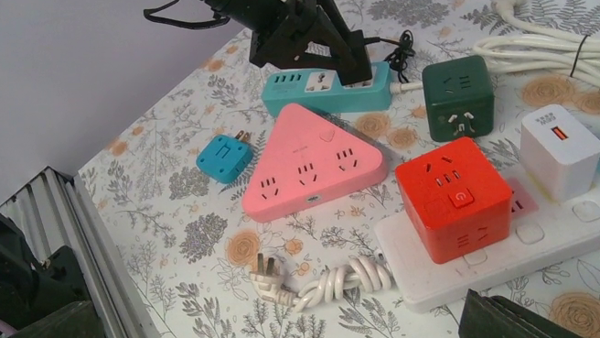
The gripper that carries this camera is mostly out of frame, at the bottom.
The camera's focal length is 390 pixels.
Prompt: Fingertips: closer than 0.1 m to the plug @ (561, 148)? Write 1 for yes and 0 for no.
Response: 0

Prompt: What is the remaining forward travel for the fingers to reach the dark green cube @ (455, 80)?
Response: 297 mm.

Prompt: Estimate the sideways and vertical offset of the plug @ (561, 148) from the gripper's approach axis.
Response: In the tool frame, pointing the fingers straight at the plug @ (561, 148) calls for a shift of 181 mm to the right and 20 mm down.

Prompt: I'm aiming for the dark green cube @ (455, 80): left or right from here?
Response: Right, no doubt.

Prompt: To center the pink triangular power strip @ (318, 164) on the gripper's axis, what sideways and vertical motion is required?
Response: It's 28 mm to the right and 83 mm down.

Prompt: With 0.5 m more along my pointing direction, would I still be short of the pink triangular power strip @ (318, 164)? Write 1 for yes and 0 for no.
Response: 0

